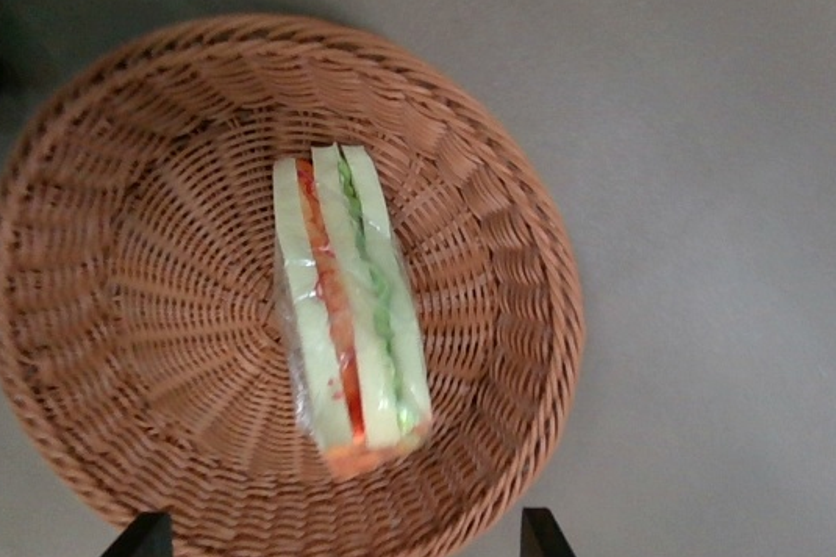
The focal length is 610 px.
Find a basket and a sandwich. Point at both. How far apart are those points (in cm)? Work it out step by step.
Basket: pixel (117, 304), depth ≈ 31.3 cm
Sandwich: pixel (352, 313), depth ≈ 25.8 cm
Difference in the image plane ≈ 12.9 cm
Depth difference = 31.3 − 25.8 = 5.5 cm
Straight-line distance = √(difference in the image plane² + depth difference²) = √(12.9² + 5.5²) = 14.0 cm
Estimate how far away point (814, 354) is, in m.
0.336
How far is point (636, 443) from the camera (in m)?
0.352
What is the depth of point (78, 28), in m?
0.299
